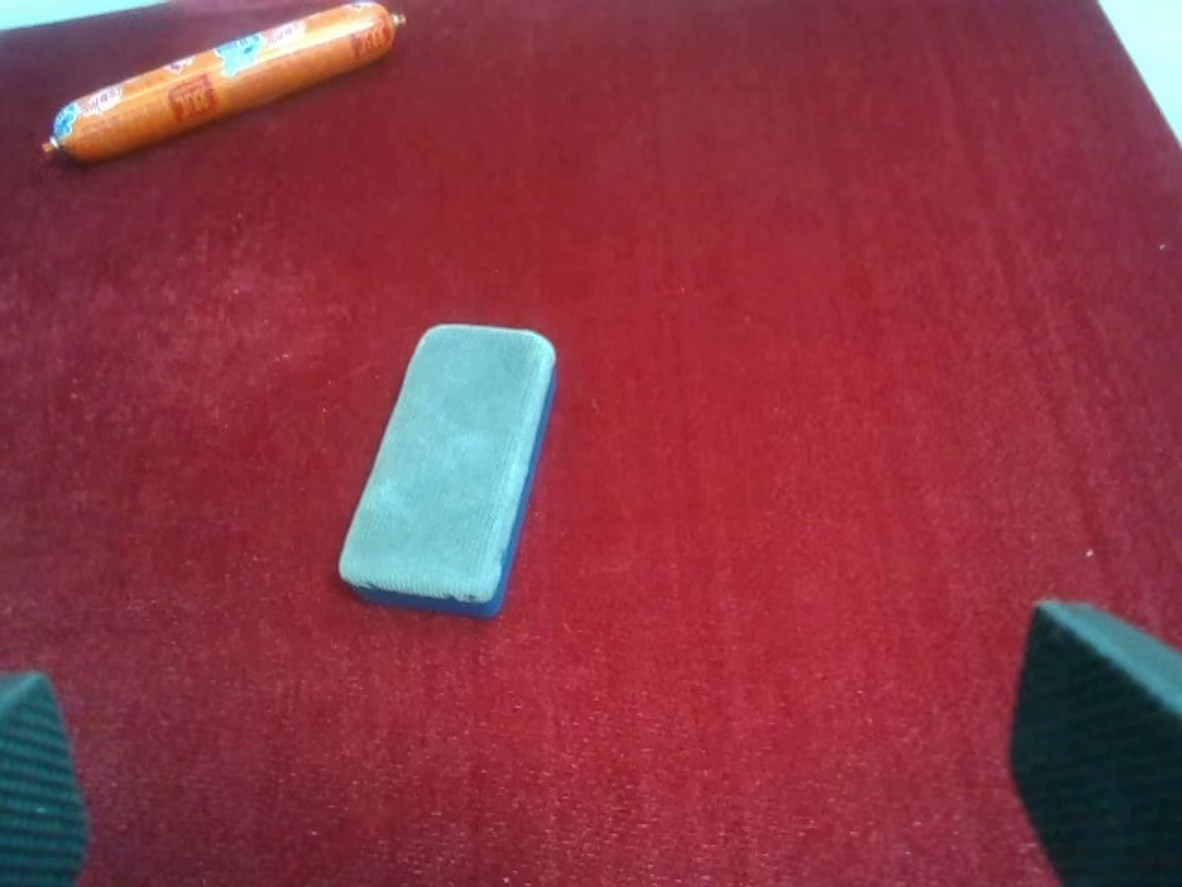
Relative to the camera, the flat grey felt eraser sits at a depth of 15.8 in.
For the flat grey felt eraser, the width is 2.2 in.
